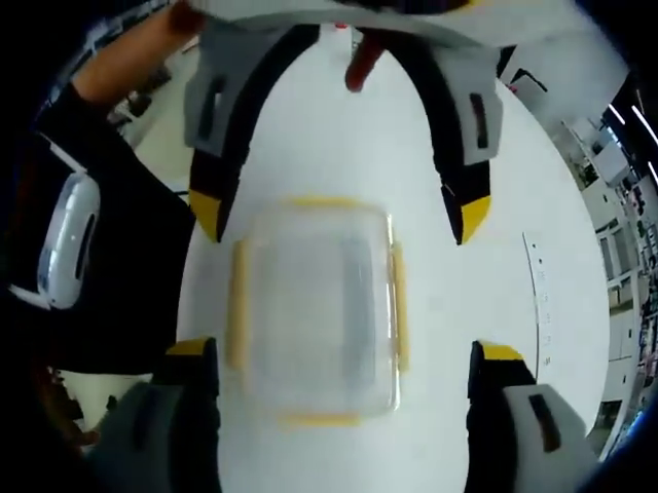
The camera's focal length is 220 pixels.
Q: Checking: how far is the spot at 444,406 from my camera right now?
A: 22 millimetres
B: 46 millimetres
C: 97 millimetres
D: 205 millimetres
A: D
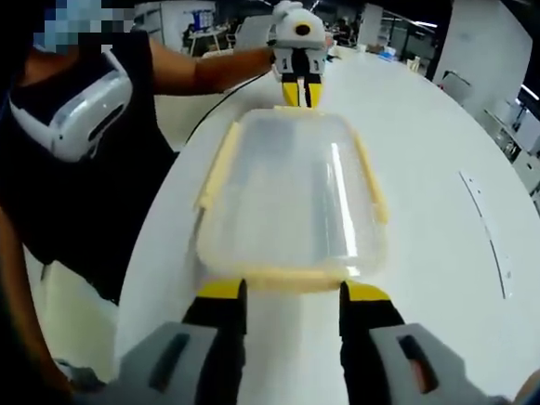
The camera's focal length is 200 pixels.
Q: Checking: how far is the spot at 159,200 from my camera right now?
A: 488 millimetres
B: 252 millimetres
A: B
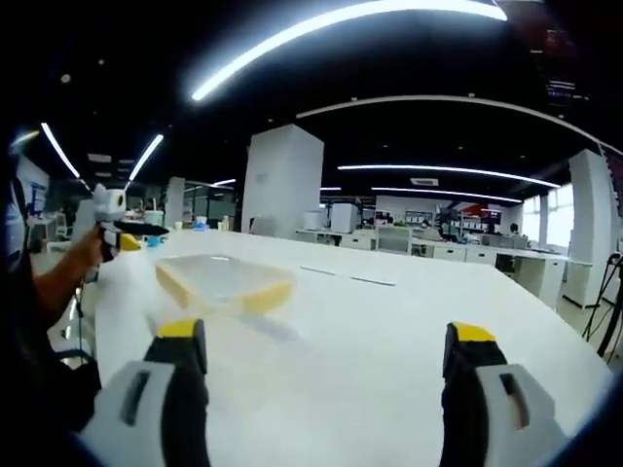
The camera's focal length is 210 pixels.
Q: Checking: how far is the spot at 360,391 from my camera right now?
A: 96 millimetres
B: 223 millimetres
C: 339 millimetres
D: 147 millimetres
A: D
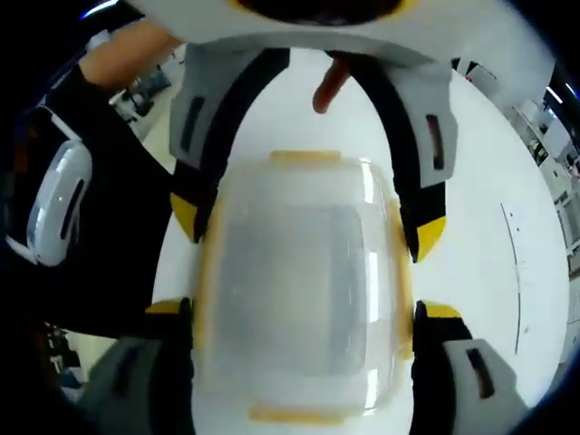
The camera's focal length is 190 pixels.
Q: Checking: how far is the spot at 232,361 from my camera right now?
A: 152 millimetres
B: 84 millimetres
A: A
